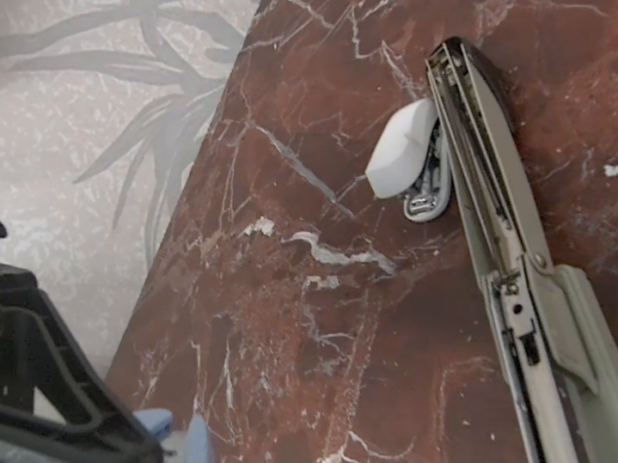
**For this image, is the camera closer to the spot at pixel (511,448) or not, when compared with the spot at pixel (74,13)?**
yes

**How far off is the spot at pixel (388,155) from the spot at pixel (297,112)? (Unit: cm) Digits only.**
20.5

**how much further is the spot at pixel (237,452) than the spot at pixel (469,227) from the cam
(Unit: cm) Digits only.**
11.8

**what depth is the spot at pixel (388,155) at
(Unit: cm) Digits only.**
32.1

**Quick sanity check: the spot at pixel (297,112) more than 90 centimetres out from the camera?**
no

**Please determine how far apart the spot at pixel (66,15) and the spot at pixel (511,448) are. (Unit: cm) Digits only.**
61.9

